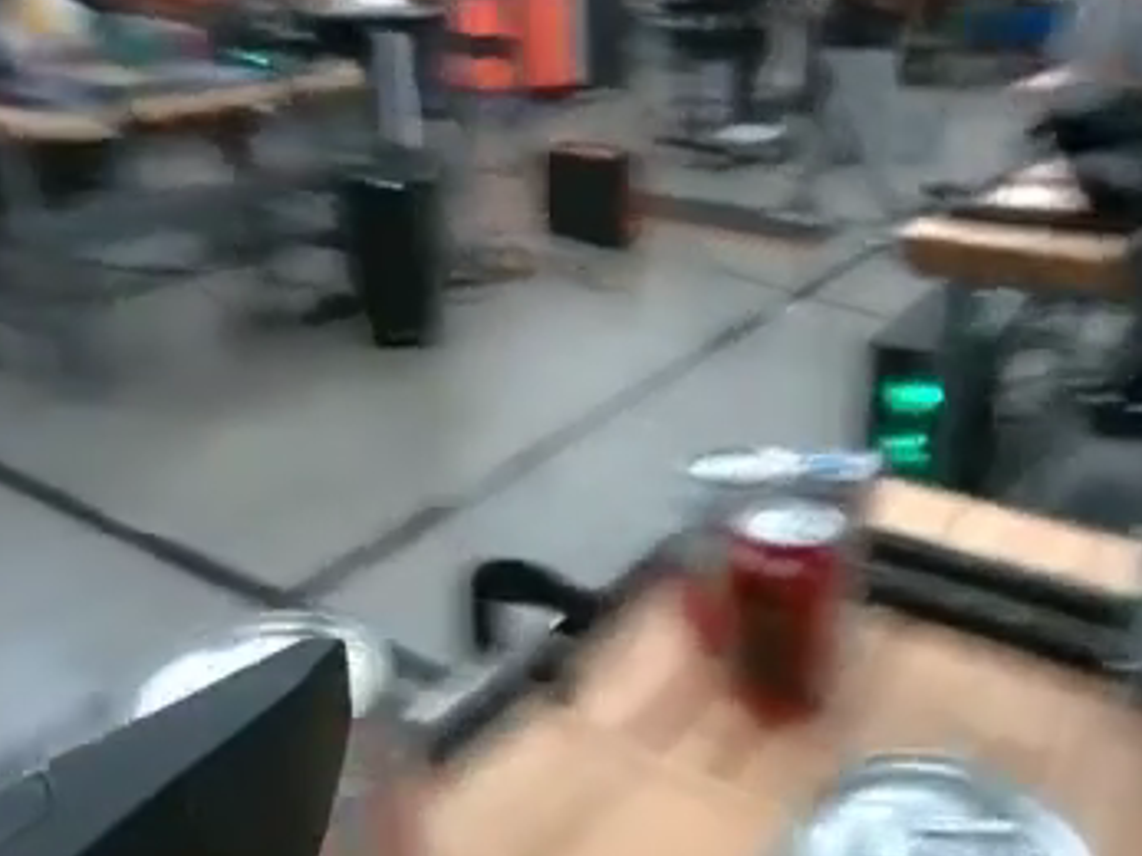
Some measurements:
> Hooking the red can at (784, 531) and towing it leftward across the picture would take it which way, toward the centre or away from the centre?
toward the centre
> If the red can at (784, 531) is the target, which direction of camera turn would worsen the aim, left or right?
left
